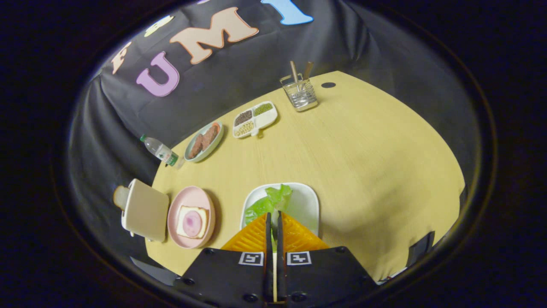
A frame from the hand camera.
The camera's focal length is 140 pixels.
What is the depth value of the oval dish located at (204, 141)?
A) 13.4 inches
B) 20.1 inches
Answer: B
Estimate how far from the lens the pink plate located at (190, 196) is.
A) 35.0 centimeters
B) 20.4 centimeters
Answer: A
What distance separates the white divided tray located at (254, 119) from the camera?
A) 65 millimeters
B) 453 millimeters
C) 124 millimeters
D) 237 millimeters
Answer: B
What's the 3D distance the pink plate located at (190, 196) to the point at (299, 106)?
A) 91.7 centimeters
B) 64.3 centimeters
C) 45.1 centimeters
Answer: C
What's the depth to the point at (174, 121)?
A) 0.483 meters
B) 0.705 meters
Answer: B
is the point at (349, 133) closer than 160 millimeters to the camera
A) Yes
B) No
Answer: B
